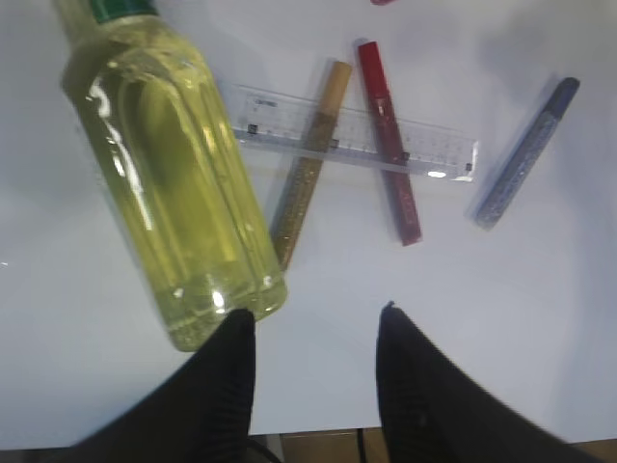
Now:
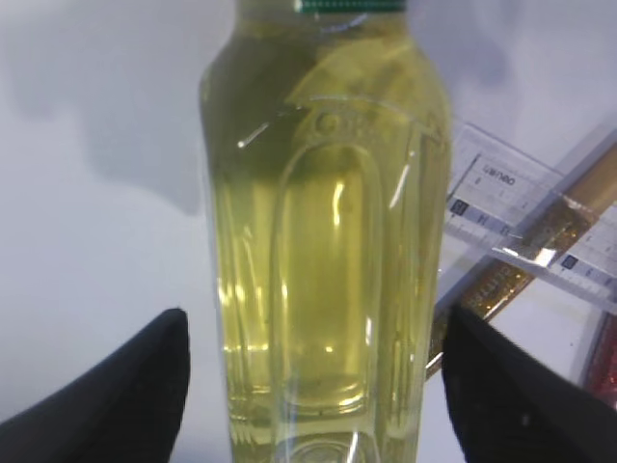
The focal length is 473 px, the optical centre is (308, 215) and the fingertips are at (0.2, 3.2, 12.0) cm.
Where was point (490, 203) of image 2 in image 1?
[268, 121]
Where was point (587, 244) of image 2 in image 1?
[340, 130]
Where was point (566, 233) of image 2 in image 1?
[323, 126]
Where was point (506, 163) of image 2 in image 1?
[267, 96]
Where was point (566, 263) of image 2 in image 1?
[334, 145]
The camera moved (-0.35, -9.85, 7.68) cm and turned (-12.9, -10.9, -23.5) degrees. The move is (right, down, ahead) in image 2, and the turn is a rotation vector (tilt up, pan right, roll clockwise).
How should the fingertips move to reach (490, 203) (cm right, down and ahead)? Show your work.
Same point in image 1: (268, 121)
Lens distortion: small
With the camera's turn undone = (268, 121) rotated by (12.9, 10.9, 23.5) degrees = (424, 14)
Shift in y = 14 - 203 = -189 px
Pixels from centre = 14 - 215 = -201 px
Depth = (focal length × move down - pixels from centre × move ahead) / shift = (473 × (-9.85) - (-201) × 7.68) / (-189) = (-4659.05 - (-1543.68)) / (-189) = -3115.37 / (-189) = 16.5 cm
Right of the camera = (x - centre x) × depth / focal length = (490 - 308) × 16.5 / 473 = 6.3 cm
Down from the camera = (y - centre y) × depth / focal length = (203 - 215) × 16.5 / 473 = -0.4 cm
Offset = (right, down, depth) - fingertips = (6.3, -0.4, 16.5) - (0.2, 3.2, 12.0) = (6.1, -3.6, 4.5) cm
Between the fingers? no
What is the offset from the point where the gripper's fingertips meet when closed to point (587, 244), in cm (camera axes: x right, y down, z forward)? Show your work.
Same point in image 1: (340, 130)
Lens distortion: small
With the camera's turn undone = (340, 130) rotated by (12.9, 10.9, 23.5) degrees = (494, 53)
Shift in y = 53 - 244 = -191 px
Pixels from centre = 53 - 215 = -162 px
Depth = (focal length × move down - pixels from centre × move ahead) / shift = (473 × (-9.85) - (-162) × 7.68) / (-191) = (-4659.05 - (-1244.16)) / (-191) = -3414.89 / (-191) = 17.9 cm
Right of the camera ≈ 10.4 cm
Down from the camera ≈ 1.1 cm
Offset = (right, down, depth) - fingertips = (10.4, 1.1, 17.9) - (0.2, 3.2, 12.0) = (10.2, -2.1, 5.9) cm
Between the fingers? no
